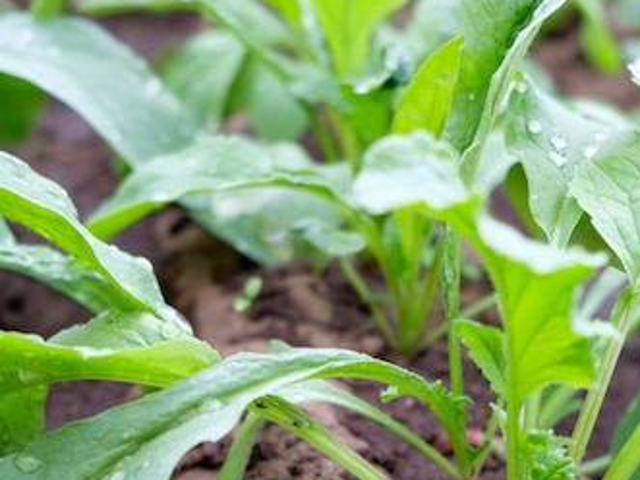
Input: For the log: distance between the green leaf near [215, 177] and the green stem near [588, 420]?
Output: 14.5 cm.
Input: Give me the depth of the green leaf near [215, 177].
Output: 54.7 cm.
